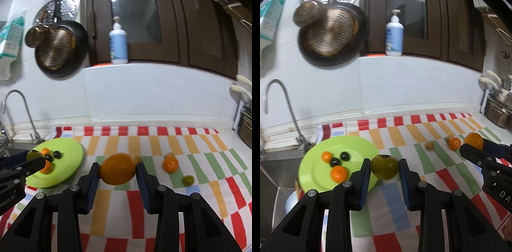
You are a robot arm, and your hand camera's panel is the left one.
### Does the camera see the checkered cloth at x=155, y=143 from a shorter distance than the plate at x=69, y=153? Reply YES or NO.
NO

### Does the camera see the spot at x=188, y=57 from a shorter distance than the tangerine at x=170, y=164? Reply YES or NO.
NO

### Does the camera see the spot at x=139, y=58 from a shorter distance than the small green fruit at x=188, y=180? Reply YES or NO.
NO

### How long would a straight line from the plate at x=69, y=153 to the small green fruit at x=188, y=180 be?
33.7 cm

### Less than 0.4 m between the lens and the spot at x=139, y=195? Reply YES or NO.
YES

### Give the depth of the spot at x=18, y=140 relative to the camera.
42.9 cm

